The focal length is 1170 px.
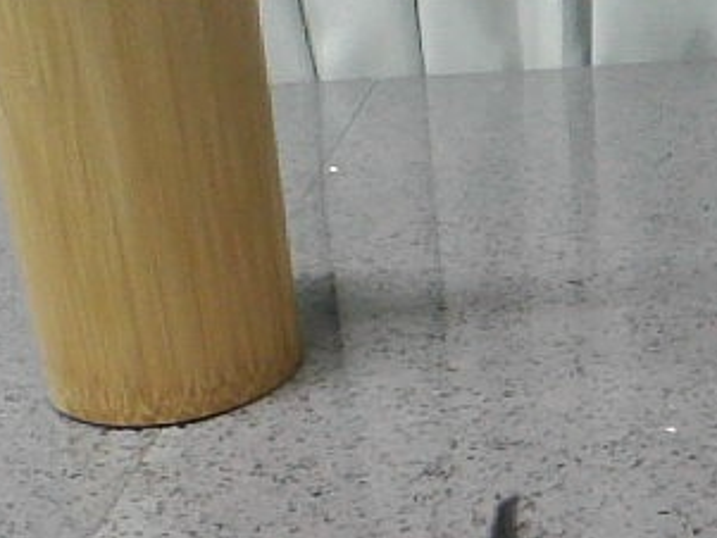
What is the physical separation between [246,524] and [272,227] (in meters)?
0.099

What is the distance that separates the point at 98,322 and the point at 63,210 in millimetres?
34

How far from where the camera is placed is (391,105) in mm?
700

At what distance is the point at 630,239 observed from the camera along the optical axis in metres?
0.456

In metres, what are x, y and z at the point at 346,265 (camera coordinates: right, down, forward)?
(-0.005, -0.001, 0.465)

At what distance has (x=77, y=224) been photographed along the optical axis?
331 mm

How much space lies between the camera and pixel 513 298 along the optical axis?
41.3cm

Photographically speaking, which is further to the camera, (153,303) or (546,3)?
(546,3)

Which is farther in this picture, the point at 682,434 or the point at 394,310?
the point at 394,310

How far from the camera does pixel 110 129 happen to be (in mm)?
320

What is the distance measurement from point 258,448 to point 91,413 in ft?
0.183

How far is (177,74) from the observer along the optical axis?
32.1 cm

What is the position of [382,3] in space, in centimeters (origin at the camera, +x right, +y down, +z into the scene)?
(1.6, -16.8, 75.5)

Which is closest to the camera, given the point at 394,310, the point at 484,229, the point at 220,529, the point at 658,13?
the point at 220,529

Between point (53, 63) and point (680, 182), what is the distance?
299 millimetres

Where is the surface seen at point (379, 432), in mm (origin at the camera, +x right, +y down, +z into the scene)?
(6, 47, 334)

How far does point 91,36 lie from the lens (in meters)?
0.312

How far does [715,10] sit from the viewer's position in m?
0.725

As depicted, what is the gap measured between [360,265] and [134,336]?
0.458 feet

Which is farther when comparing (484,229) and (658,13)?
(658,13)

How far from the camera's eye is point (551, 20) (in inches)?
29.50

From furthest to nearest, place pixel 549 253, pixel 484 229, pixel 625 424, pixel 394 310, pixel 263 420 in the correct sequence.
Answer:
pixel 484 229 > pixel 549 253 > pixel 394 310 > pixel 263 420 > pixel 625 424

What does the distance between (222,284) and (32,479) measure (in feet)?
0.246
